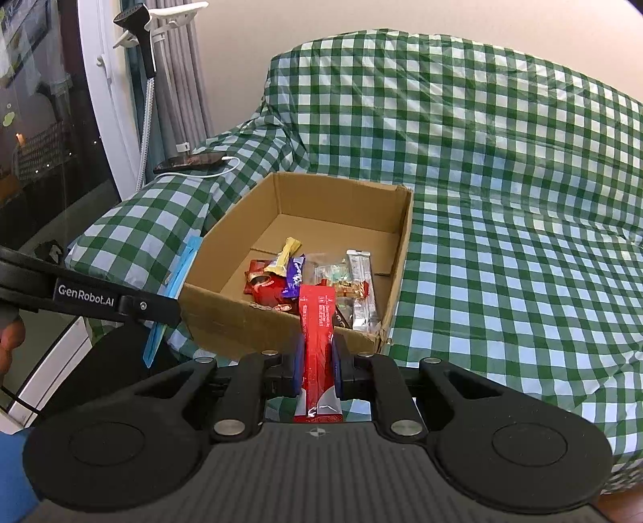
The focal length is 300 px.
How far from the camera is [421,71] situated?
2.056 feet

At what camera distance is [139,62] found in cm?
70.9

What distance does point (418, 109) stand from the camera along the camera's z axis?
678 mm

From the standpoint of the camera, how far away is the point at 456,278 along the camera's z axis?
1.735ft

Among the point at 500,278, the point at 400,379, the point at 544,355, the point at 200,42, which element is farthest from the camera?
the point at 200,42

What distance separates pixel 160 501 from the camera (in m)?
0.03

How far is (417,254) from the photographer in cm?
59.1

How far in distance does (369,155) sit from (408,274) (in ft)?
1.31

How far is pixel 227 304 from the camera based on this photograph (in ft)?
1.12

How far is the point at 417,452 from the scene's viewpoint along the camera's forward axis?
48mm

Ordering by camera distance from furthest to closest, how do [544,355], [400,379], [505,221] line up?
[505,221], [544,355], [400,379]

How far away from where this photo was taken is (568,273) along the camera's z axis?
50.0 centimetres

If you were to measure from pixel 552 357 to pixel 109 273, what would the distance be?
704 millimetres

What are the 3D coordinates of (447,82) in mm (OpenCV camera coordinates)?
(335, -483, 618)

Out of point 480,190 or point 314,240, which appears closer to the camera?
point 314,240

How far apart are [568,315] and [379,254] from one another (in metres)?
0.40

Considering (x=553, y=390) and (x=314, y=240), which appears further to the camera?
(x=314, y=240)

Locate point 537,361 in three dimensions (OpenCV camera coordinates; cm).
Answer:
(34.5, 14.5, 36.6)

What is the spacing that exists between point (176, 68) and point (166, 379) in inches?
46.68

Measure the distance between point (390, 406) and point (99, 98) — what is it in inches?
53.57

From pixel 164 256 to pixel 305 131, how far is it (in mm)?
562

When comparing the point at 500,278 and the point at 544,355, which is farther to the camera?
the point at 500,278

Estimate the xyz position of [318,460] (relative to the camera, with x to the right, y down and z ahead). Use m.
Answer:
(0.000, 0.035, 0.048)
